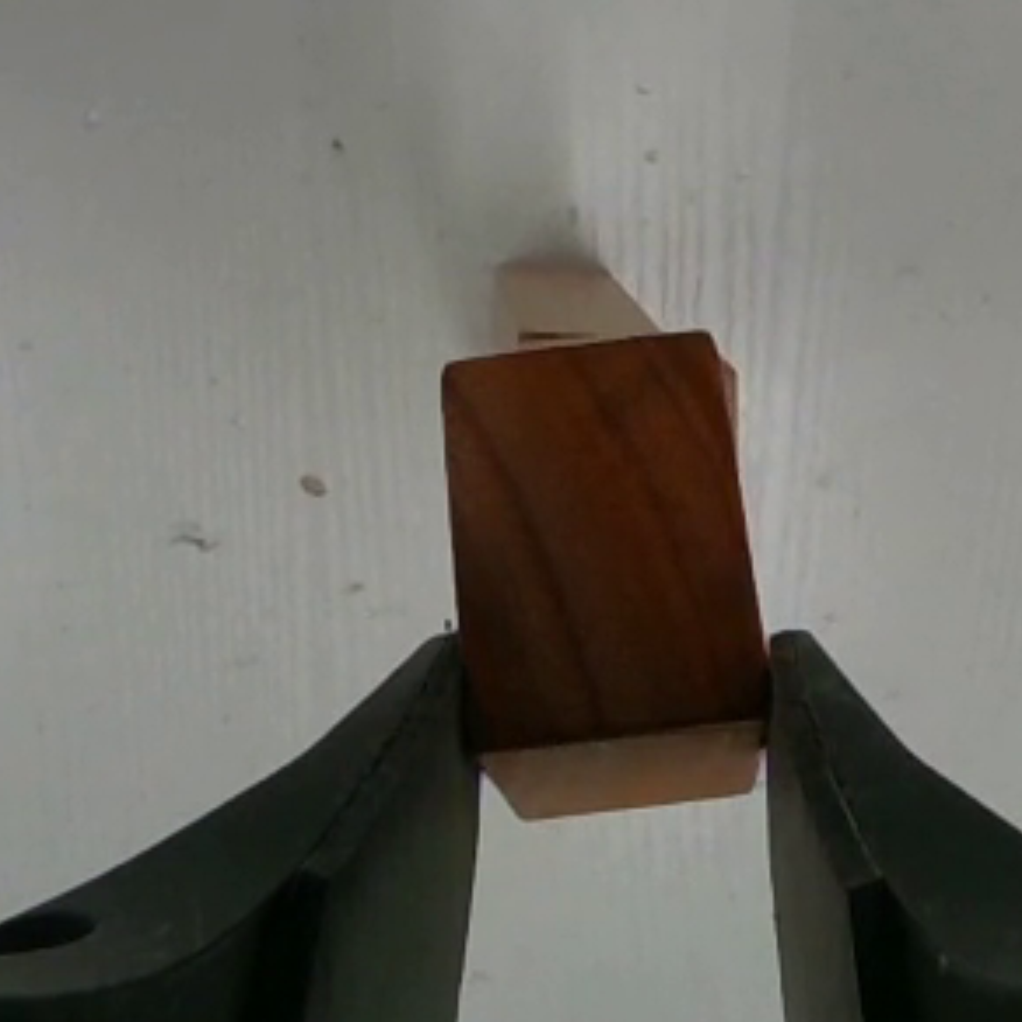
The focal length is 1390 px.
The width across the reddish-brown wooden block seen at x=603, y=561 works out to 30 mm.
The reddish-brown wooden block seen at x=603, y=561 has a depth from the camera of 143 mm.
